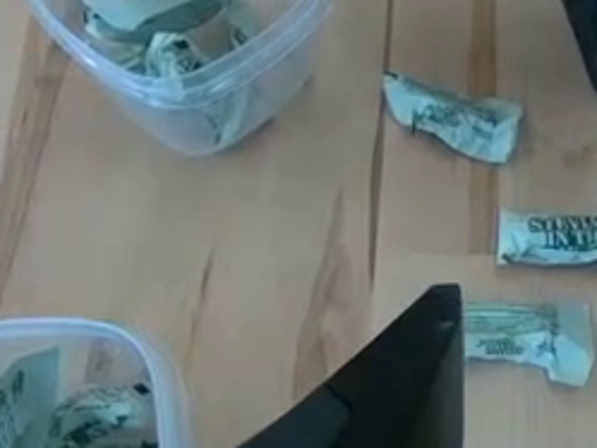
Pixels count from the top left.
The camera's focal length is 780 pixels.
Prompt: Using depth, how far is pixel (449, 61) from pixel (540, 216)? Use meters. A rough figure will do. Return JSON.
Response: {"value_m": 0.08}

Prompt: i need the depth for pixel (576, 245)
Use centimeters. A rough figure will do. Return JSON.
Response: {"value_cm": 26}

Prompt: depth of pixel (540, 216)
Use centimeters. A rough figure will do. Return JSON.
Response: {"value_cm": 26}

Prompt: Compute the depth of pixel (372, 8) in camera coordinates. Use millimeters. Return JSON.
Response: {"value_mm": 320}

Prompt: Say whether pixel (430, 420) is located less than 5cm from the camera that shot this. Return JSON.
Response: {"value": false}

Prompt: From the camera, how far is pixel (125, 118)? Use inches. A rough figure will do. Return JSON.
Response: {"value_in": 12}

